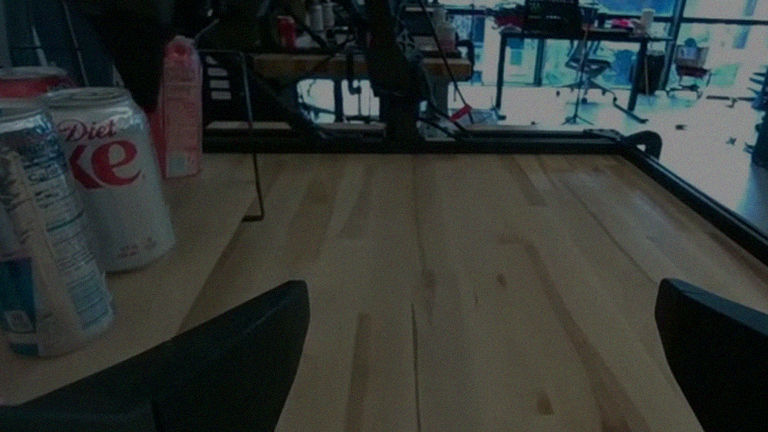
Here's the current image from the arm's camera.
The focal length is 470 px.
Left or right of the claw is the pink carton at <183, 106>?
left
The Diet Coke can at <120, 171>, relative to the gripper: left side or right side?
left
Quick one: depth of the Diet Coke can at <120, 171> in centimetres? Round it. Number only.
30
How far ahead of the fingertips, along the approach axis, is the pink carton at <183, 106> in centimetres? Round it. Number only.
30
